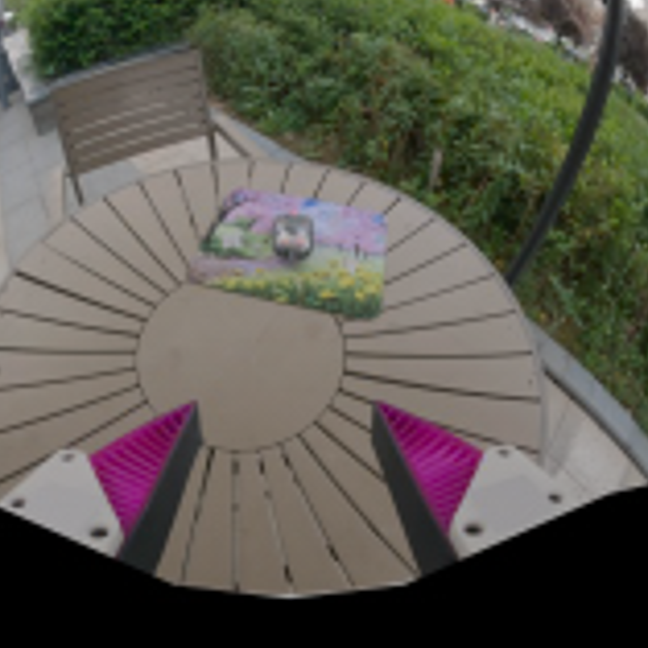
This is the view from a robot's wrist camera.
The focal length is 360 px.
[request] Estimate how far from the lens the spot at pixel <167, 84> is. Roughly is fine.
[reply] 0.83 meters.
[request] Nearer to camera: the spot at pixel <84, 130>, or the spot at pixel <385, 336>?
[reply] The spot at pixel <385, 336>.
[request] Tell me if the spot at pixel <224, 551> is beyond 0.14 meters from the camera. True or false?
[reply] True.
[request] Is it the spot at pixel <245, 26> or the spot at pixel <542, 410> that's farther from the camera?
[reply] The spot at pixel <245, 26>.
